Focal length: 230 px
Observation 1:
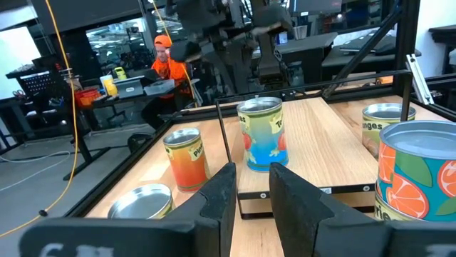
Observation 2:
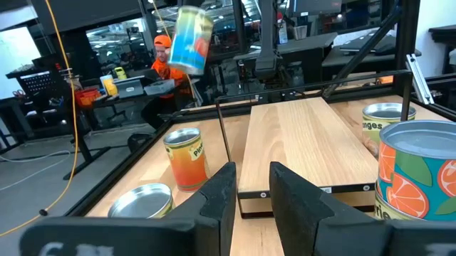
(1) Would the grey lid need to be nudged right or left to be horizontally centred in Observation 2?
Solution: right
